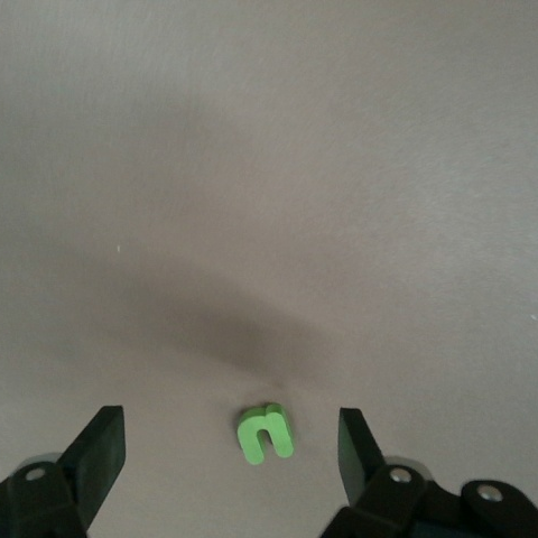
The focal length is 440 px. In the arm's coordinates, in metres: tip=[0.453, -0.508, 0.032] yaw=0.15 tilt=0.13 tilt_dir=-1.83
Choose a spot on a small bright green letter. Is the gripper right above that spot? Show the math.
Small bright green letter: pixel (270, 417)
Going straight down, the gripper lands at: (239, 392)
Gap right in the picture: about 0.014 m
Gap up in the picture: about -0.008 m
Picture right, in the arm's axes = (cos(yaw), sin(yaw)) = (cos(0.15), sin(0.15)) = (0.989, 0.149)
Picture up, in the arm's axes = (-sin(yaw), cos(yaw)) = (-0.149, 0.989)
Move = gap right * picture right + gap up * picture up = 0.014 * (0.989, 0.149) + (-0.008) * (-0.149, 0.989) = (0.015, -0.006) m
New position = tip + move = (0.453, -0.508) + (0.015, -0.006) = (0.468, -0.514) m
Distance to move = sqrt(0.015^2 + (-0.006)^2) = 0.016 m
Lined up (within 0.02 m)? 0.016 < 0.02, so yes
